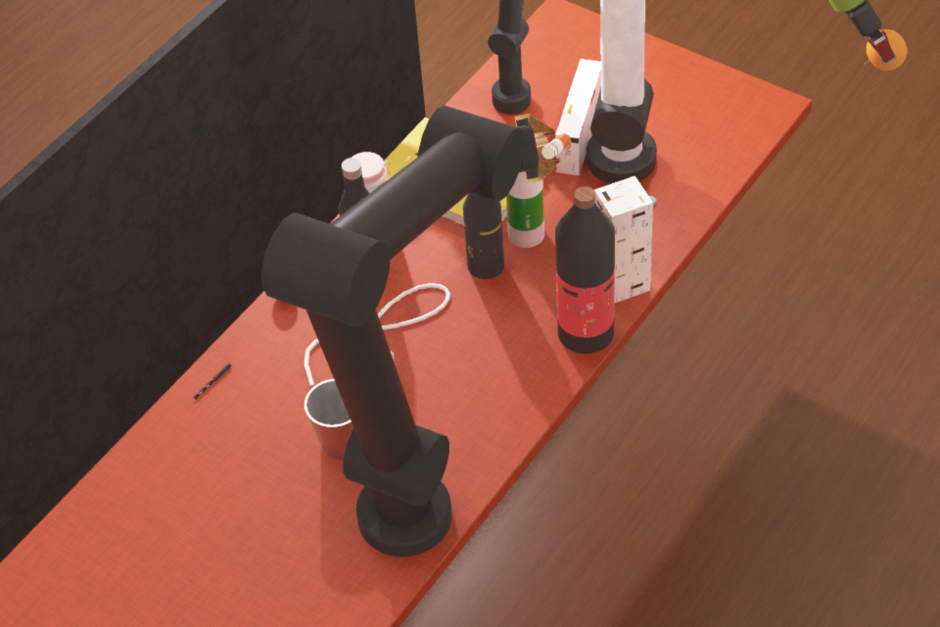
(1) Give the depth of the battery seen at (556,146) relative to the camera.
Solution: 276 cm
(2) Distance of the bottle seen at (483,236) from camera < 610 cm?
Solution: yes
(3) What is the distance between the camera and the cup seen at (329,418)?
Solution: 278 cm
(4) What's the distance from my viewpoint to the box seen at (579,116)?
Solution: 307 cm
